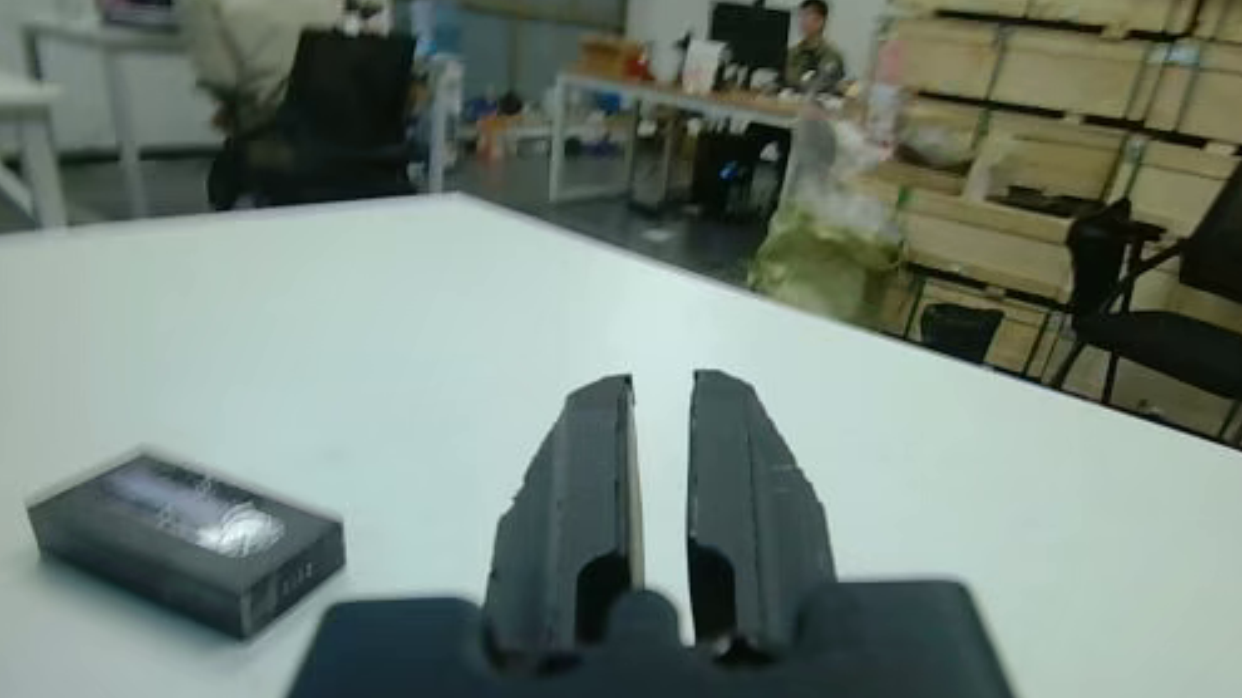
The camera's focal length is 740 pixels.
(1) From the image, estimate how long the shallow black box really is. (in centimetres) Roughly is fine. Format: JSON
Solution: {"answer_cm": 11}
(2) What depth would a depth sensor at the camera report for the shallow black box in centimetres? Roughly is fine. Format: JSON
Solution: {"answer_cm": 29}
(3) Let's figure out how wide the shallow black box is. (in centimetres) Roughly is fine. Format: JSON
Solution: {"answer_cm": 6}
